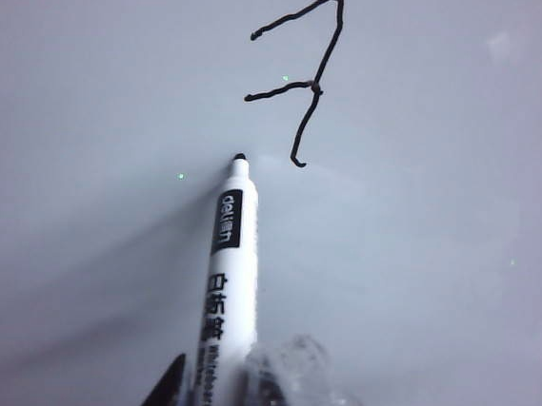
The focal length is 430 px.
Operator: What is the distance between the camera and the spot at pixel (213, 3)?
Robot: 15.8 cm
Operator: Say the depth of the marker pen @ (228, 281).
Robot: 11.5 cm
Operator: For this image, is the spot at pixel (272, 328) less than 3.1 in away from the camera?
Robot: no
